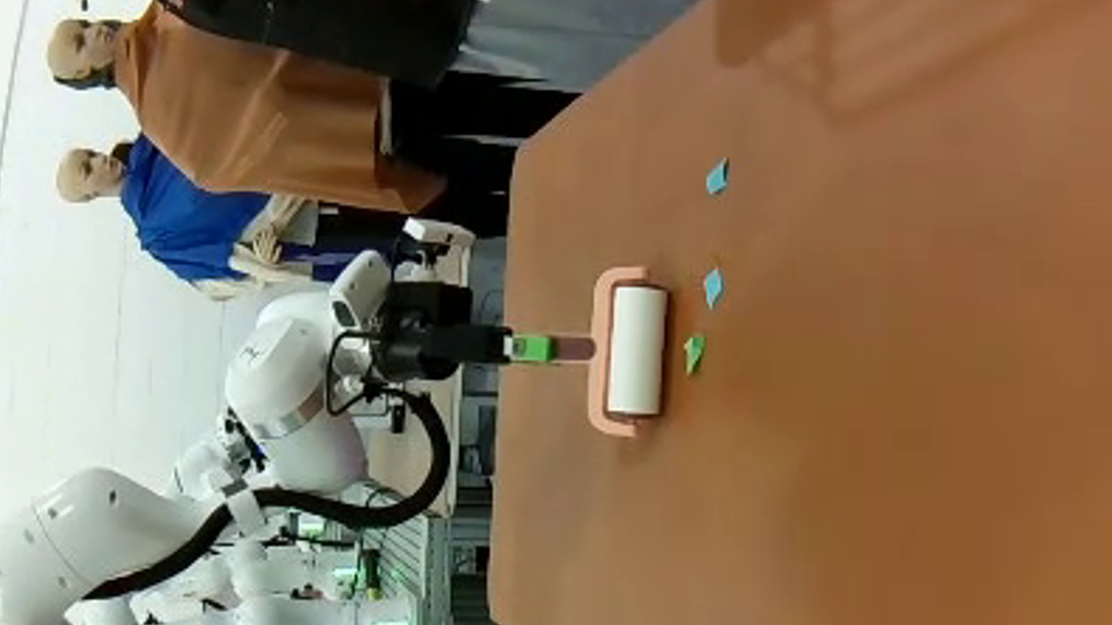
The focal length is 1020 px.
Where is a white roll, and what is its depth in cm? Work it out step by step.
Location: (640, 308)
Edges: (632, 415), (641, 286)
Size in pixels = sqrt((641 - 632)^2 + (415 - 286)^2) = 129 px
Physical size ≈ 10.8 cm
Distance from the camera = focal length * physical size / size in pixels = 1020 * 10.8 / 129 = 85.4 cm
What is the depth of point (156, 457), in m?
3.341
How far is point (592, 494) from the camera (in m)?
1.077
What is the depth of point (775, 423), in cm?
70.3
